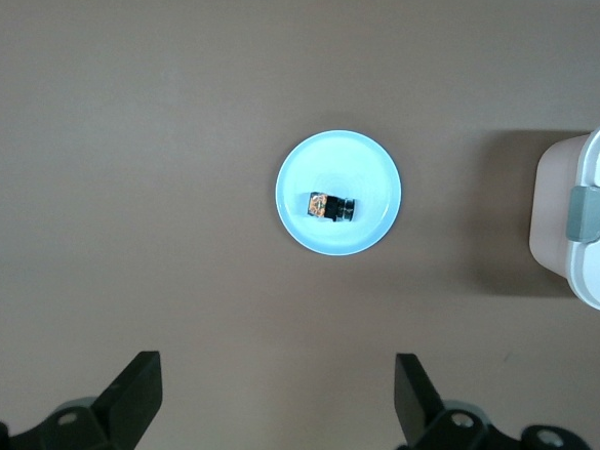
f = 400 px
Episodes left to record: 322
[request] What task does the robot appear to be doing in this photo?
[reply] It seems to be a pick-and-place task involving a small object and a container, though no move is under way yet.
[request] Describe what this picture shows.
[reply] A small black object with an orange-brown patterned end sits on a round light blue plate on a plain greyish surface, with part of a pale lidded container at the right and two black gripper fingers at the bottom.
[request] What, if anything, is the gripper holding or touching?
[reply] Nothing
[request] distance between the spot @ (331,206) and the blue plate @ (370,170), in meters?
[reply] 0.084
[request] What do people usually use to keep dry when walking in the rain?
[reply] An umbrella
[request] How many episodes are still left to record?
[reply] 322 episodes
